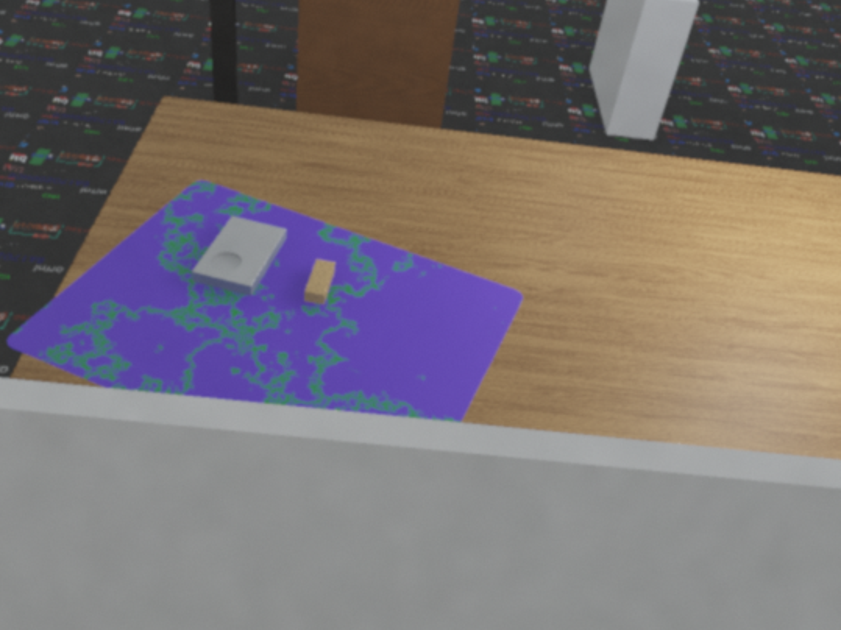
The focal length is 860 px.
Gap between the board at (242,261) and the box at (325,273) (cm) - 5.7 cm
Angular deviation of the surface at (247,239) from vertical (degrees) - 90 degrees
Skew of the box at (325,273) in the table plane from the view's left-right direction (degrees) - 83 degrees
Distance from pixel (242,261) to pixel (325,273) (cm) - 10.5 cm
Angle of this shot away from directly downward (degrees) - 47 degrees
